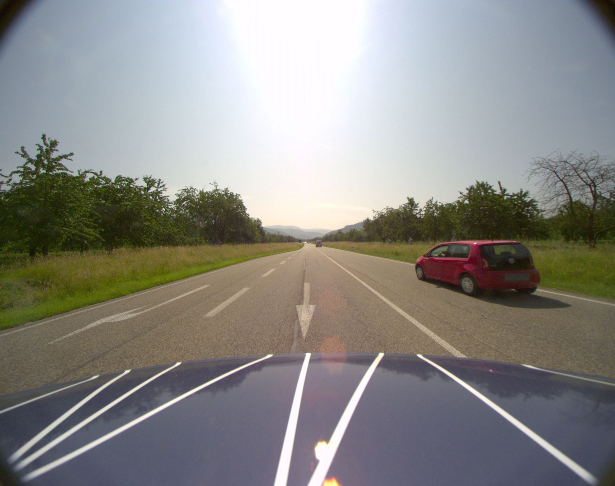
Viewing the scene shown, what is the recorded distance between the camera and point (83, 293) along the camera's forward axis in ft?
25.9

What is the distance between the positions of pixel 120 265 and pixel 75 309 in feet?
17.1

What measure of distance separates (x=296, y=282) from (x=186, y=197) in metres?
34.9

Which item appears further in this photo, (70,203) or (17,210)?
(70,203)

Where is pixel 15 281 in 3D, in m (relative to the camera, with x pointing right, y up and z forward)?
(-10.90, -1.34, 8.01)

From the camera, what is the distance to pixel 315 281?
935 cm

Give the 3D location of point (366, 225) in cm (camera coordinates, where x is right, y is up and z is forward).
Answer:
(1573, 533, 5842)

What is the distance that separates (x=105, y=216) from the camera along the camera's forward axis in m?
20.8

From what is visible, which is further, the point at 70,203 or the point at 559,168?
the point at 559,168

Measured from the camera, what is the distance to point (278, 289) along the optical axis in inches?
317

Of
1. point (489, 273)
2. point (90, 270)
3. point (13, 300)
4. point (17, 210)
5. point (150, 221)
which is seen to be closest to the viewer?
point (489, 273)

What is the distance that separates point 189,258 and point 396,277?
638 inches

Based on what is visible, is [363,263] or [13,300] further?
[363,263]

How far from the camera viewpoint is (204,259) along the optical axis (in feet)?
61.6

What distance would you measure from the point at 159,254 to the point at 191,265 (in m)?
2.15

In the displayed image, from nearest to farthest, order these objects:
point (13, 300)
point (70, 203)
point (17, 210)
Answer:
point (13, 300) → point (17, 210) → point (70, 203)

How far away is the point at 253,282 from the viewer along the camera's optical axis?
9.76m

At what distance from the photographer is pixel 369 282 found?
8.86 m

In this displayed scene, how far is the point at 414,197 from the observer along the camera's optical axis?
3879 cm

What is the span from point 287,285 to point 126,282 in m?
7.51

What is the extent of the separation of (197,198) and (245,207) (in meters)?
7.85

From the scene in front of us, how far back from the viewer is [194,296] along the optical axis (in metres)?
7.28

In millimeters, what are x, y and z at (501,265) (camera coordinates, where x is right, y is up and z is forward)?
(4237, -434, 4735)
